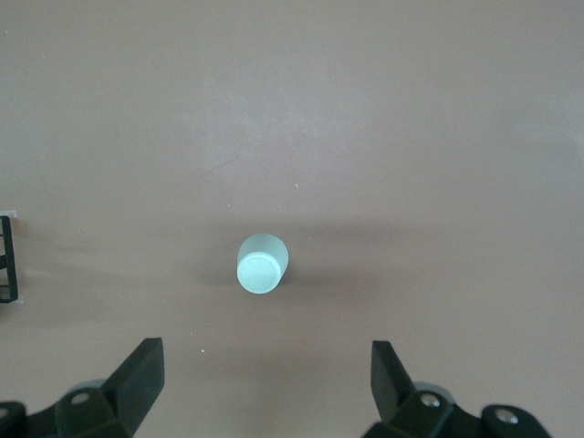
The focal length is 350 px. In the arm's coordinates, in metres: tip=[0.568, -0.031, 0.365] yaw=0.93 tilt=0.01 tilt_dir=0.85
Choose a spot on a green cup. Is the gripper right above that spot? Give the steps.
Green cup: at (262, 265)
Where the gripper would land: (282, 231)
Gap right in the image: about -0.025 m
Gap up in the image: about -0.030 m
Image right, in the arm's axes = (cos(yaw), sin(yaw)) = (cos(0.93), sin(0.93)) = (0.598, 0.802)
Image up, in the arm's axes = (-sin(yaw), cos(yaw)) = (-0.802, 0.598)
Move = gap right * image right + gap up * image up = -0.025 * (0.598, 0.802) + (-0.030) * (-0.802, 0.598) = (0.009, -0.038) m
Goal = tip + move = (0.568, -0.031) + (0.009, -0.038) = (0.577, -0.069) m
Distance to move = sqrt(0.009^2 + (-0.038)^2) = 0.039 m
Lined up (within 0.02 m)? 0.039 >= 0.02, so no
